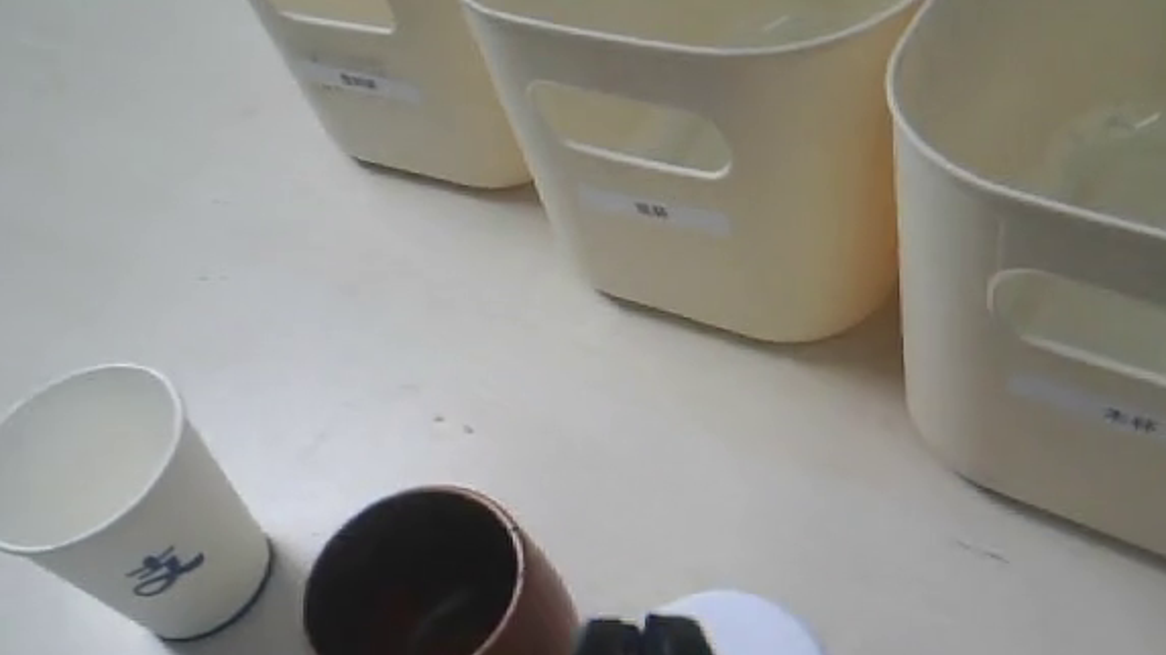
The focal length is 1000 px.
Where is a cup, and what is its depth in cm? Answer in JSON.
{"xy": [110, 523], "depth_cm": 31.1}
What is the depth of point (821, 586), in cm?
35.0
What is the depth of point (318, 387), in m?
0.452
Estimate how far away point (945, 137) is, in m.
0.341
